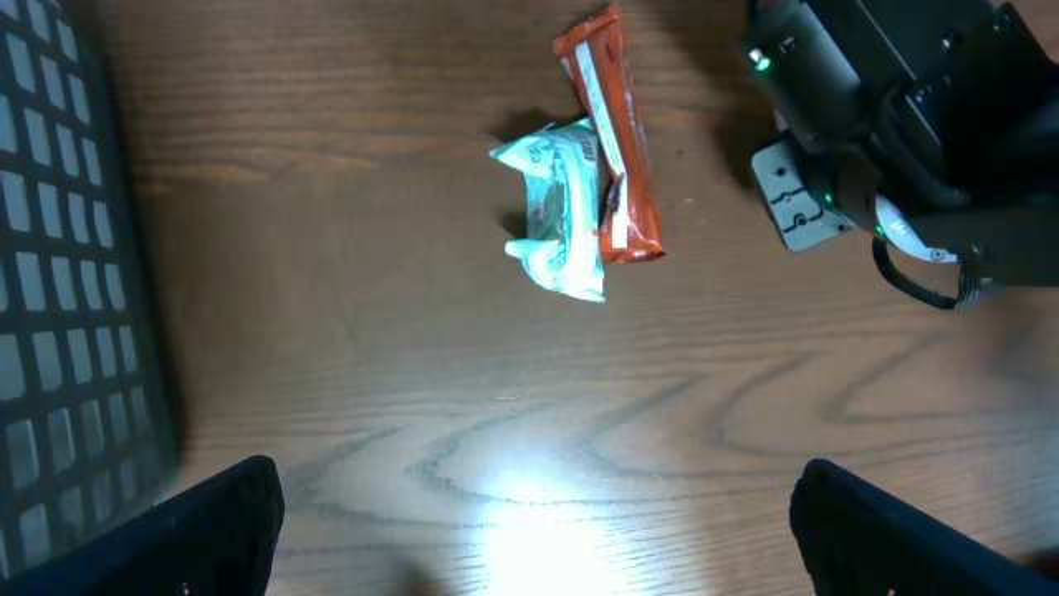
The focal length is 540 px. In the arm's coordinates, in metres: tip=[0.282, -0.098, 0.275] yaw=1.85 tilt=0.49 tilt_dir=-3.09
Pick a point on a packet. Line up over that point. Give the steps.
Packet: at (553, 156)
Spot straight below the gripper: (483, 357)
Offset right in the image ≈ 0.040 m
Offset up in the image ≈ 0.129 m
Image right, in the arm's axes = (cos(yaw), sin(yaw)) = (cos(1.85), sin(1.85)) = (-0.276, 0.961)
Image up, in the arm's axes = (-sin(yaw), cos(yaw)) = (-0.961, -0.276)
Move = offset right × image right + offset up × image up = 0.040 × (-0.276, 0.961) + 0.129 × (-0.961, -0.276) = (-0.135, 0.003) m
New position = tip + move = (0.282, -0.098) + (-0.135, 0.003) = (0.147, -0.095) m
Distance to move = √((-0.135)² + 0.003²) = 0.135 m
Lined up to begin with (within 0.02 m)? 0.135 ≥ 0.02, so no
